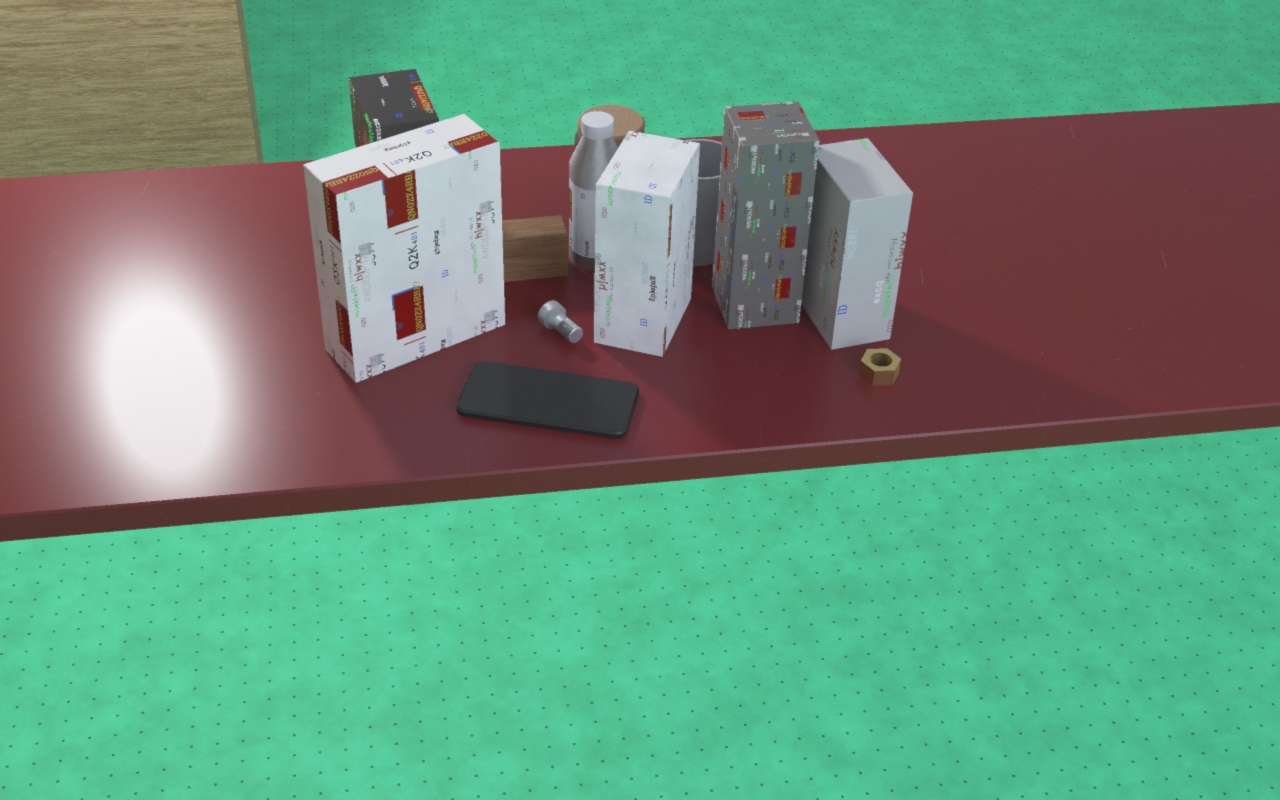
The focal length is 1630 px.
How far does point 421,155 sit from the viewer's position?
137.5 centimetres

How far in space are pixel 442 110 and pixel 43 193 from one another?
74.38 inches

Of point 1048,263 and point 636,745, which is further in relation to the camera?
point 636,745

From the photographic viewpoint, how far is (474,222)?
142.9 centimetres

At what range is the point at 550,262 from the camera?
5.146 feet

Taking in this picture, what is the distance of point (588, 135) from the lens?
1.512 m

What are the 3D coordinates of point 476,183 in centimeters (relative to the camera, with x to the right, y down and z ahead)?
(-14.1, -18.7, 140.6)

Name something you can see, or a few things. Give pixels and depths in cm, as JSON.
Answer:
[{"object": "nut", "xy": [879, 367], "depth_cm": 145.9}]

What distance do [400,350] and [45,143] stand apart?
5.481 ft

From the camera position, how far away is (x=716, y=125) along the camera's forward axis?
349.0 centimetres

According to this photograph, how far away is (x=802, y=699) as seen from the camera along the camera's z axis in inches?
89.35

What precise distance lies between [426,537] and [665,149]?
1.192 meters

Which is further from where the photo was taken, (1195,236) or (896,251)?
(1195,236)

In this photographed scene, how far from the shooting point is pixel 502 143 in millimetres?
3407

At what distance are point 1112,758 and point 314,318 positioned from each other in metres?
1.293

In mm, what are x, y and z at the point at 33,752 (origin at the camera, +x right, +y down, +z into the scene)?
(-804, 468, 2162)

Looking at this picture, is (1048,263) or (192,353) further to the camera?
(1048,263)

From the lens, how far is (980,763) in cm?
219.2
